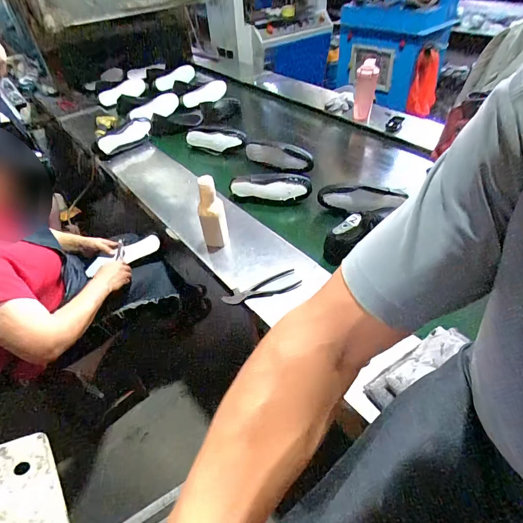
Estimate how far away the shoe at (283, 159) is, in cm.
131.0
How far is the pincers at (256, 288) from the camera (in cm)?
87.2
